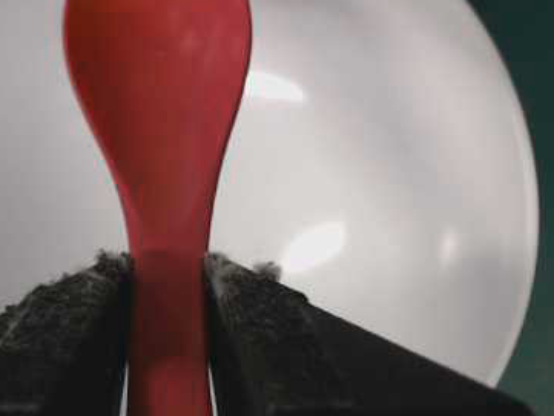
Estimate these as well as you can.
**From where the camera stands, is the spot at pixel (408, 270) or the pink-red spoon seen at (163, 66) closer?**
The pink-red spoon seen at (163, 66).

**Going by depth from the camera, is the spot at pixel (419, 6) the nearer one relative to the spot at pixel (517, 91)?**
Yes.

**Is the white bowl seen at (376, 172) less than 57 centimeters out from the lens?**
Yes.

**So how far away from us is the spot at pixel (461, 206) in this picture?**
Roughly 23 centimeters.

**What distance separates the spot at pixel (545, 174) from the camera?**
Roughly 27 centimeters.

**Could you estimate how far the spot at pixel (272, 11) is from the camera?**
Roughly 25 centimeters.

**camera to the spot at pixel (456, 304) distance pls**
Roughly 23 centimeters.

